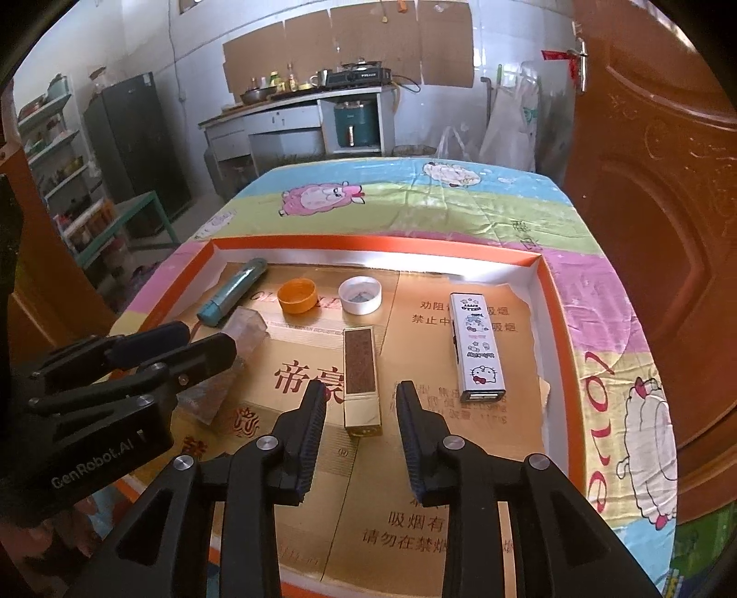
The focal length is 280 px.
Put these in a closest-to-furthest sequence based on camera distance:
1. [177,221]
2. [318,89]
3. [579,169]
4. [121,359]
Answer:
1. [121,359]
2. [579,169]
3. [318,89]
4. [177,221]

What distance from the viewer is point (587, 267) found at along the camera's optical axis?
8.57 inches

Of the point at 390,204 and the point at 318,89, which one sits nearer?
the point at 390,204

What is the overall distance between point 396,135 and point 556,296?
187.0 centimetres

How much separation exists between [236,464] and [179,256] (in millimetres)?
329

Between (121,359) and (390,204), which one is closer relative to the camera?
(121,359)

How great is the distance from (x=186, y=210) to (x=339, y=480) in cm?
281.9

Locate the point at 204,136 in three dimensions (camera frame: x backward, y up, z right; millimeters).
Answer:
(-1858, 1580, -1408)

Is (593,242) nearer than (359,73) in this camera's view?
Yes

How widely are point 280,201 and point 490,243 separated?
11.09 inches

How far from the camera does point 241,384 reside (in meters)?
0.167

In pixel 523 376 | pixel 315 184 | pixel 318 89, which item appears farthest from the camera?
pixel 318 89

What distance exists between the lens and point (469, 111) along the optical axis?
53.95 inches

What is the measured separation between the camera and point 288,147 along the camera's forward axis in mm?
1685

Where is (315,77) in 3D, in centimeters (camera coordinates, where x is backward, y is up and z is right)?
(-138.2, 158.9, -31.8)

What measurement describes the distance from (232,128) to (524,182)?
174.1 centimetres

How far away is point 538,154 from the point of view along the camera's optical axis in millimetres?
1037

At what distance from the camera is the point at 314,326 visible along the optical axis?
0.195m

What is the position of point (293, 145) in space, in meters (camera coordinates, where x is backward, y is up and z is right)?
(-1.665, 1.166, -0.479)

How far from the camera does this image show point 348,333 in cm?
16.1

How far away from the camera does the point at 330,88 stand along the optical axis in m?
1.108

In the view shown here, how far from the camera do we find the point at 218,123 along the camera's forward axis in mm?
1332

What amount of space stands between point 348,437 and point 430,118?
1936mm
